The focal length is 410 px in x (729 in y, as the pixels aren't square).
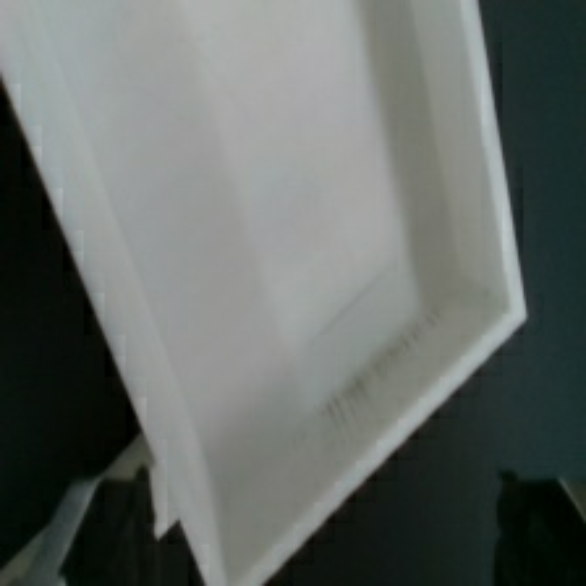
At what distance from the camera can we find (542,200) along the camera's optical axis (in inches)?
10.17

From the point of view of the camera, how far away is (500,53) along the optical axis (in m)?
0.235

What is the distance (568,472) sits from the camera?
29.9 centimetres

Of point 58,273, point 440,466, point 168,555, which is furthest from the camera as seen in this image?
point 440,466

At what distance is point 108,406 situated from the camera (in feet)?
0.707

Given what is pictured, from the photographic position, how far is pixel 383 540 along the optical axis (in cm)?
26.8

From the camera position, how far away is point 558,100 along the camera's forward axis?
251 mm

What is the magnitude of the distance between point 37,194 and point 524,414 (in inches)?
11.71

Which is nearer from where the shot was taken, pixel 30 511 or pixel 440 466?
pixel 30 511

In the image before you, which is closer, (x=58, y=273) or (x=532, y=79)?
(x=58, y=273)

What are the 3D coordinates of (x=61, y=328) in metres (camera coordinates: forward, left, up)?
(0.204, 0.116, -0.011)

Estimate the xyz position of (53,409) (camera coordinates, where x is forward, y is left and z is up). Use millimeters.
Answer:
(209, 123, -34)

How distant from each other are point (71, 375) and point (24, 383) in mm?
21

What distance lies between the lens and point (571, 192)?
10.36 inches

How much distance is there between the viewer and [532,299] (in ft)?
0.878

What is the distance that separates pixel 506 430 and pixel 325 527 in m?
0.128

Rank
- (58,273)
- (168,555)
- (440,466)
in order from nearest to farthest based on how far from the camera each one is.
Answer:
(58,273) < (168,555) < (440,466)

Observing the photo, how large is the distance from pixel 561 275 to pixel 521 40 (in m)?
0.093

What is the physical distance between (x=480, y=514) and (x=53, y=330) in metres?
0.269

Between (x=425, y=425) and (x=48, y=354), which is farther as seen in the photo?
(x=425, y=425)

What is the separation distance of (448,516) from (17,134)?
0.276 m

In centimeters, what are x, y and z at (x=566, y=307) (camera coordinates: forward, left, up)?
(27.6, -17.9, -0.7)

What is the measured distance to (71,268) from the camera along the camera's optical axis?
0.201m
